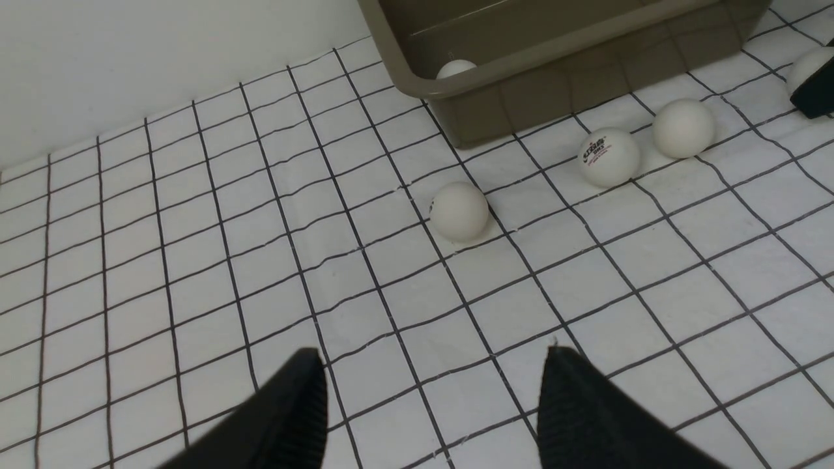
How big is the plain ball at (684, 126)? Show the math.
Physical span ≈ 3.9 cm
Edges: (683, 99), (686, 157)
Span in the image = √((686 - 683)² + (157 - 99)²) = 58 px
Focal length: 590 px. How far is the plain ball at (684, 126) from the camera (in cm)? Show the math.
Depth = focal length × physical span / span in the image = 590 × 3.9 / 58 = 39.7 cm
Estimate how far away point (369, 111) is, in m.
0.504
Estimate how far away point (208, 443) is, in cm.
8.0
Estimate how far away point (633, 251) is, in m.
0.379
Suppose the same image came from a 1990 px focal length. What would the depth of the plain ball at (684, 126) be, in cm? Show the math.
Depth = focal length × physical span / span in the image = 1990 × 3.9 / 58 = 133.8 cm
